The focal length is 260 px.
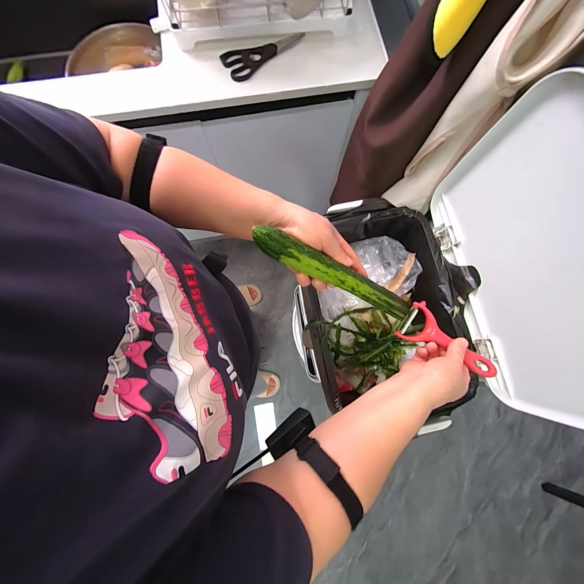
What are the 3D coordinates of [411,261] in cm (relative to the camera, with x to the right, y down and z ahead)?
(23.0, -5.9, 49.8)

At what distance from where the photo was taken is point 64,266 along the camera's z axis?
15.0cm

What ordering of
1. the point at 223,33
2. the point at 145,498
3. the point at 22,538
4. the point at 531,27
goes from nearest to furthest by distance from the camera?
the point at 22,538 < the point at 145,498 < the point at 531,27 < the point at 223,33

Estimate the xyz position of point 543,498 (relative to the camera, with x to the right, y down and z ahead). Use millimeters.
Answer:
(1058, 872, 1093)

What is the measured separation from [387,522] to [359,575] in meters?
0.225

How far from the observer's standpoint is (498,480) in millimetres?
1118

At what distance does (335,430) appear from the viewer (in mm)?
307

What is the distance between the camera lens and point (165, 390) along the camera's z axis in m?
0.182

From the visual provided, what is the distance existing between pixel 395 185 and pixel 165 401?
533 millimetres

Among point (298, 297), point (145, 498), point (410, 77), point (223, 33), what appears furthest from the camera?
point (298, 297)

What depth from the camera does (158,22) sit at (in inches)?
22.78

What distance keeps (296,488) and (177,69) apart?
31.32 inches

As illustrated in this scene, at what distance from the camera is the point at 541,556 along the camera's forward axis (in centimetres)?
111.3

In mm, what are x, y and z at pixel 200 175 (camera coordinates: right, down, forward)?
(-100, -128, 285)

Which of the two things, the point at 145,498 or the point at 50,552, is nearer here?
the point at 50,552

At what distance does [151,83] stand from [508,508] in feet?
6.284

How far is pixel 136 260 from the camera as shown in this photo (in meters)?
0.192

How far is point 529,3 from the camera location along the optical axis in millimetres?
256

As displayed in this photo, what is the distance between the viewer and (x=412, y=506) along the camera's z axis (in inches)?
42.68

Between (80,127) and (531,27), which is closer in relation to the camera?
(80,127)

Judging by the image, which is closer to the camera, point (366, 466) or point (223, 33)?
point (366, 466)

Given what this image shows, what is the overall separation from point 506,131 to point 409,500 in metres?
1.354

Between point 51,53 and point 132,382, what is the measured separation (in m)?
1.154
